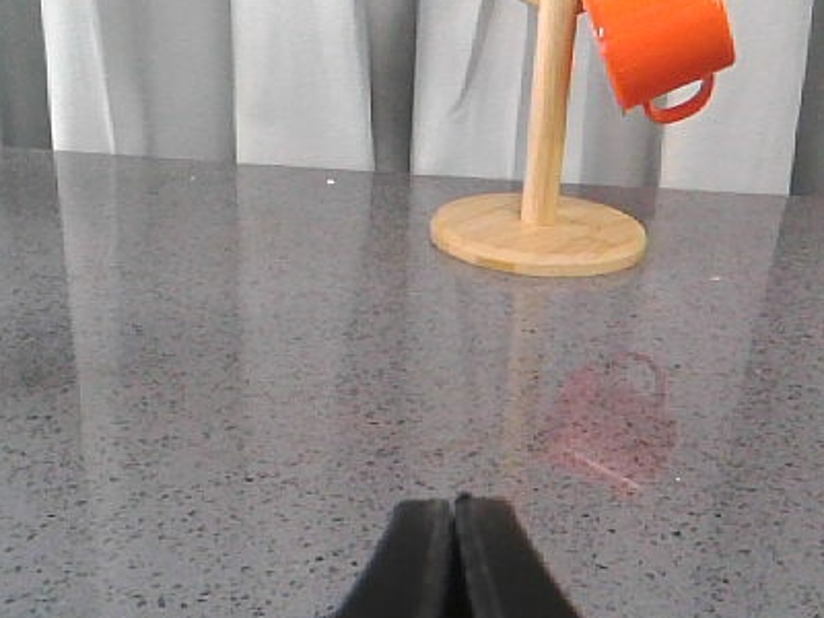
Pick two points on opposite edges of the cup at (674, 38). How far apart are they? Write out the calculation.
Physical size ≈ 6.9 cm
Edges: (606, 63), (728, 19)
Size in the image = sqrt((728 - 606)^2 + (63 - 19)^2) = 130 px
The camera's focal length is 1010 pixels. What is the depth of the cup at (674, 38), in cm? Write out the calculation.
Distance from the camera = focal length * physical size / size in the image = 1010 * 6.9 / 130 = 53.6 cm
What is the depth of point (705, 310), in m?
0.529
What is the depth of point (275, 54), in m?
0.737
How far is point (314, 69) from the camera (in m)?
0.736
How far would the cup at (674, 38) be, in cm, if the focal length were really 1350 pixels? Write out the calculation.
Distance from the camera = focal length * physical size / size in the image = 1350 * 6.9 / 130 = 71.7 cm
